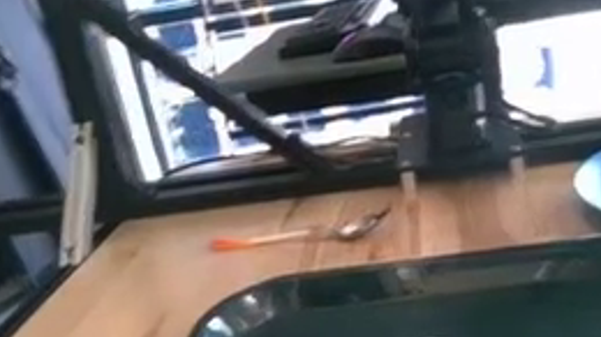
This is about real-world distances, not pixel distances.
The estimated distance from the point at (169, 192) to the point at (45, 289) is 20.5 centimeters.
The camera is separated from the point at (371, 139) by 87.8 centimeters.
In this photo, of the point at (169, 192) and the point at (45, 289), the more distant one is the point at (169, 192).
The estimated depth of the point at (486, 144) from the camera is 74.1 centimeters.
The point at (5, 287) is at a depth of 73.3 centimeters.
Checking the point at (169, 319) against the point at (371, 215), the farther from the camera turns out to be the point at (371, 215).
